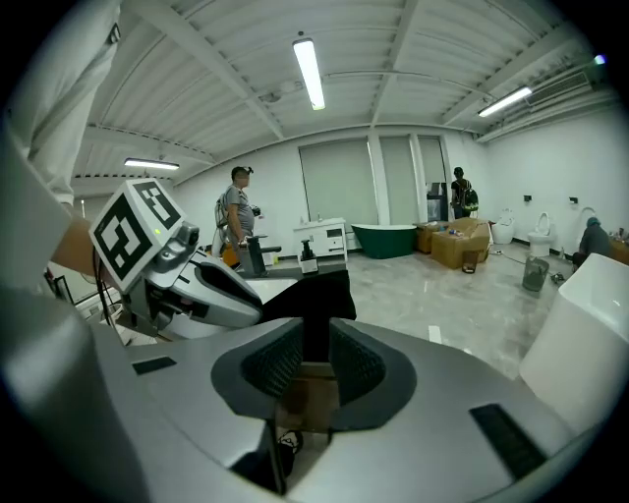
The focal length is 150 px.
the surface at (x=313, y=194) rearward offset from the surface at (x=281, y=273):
2.61m
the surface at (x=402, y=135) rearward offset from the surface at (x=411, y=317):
1.52m
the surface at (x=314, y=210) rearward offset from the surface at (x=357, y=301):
1.78m
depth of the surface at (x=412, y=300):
1.36m
